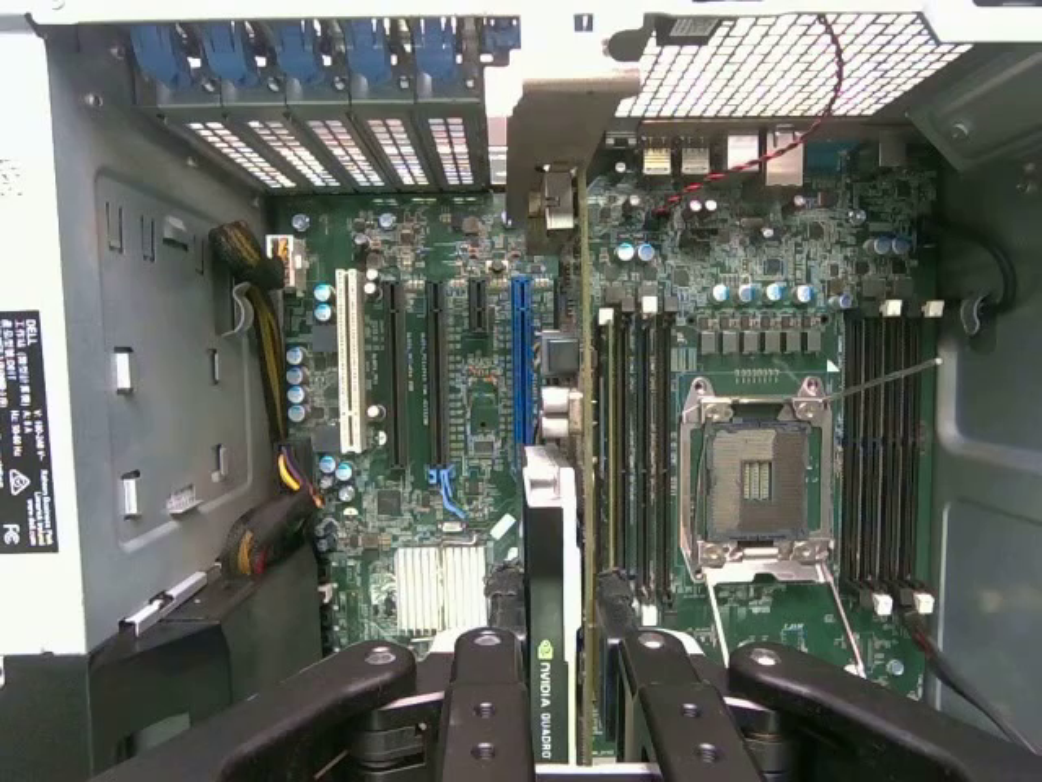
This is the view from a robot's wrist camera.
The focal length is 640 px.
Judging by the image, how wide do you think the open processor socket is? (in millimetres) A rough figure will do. Approximately 77 mm
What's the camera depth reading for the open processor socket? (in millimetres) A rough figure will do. Approximately 319 mm
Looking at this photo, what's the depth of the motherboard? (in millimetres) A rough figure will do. Approximately 312 mm
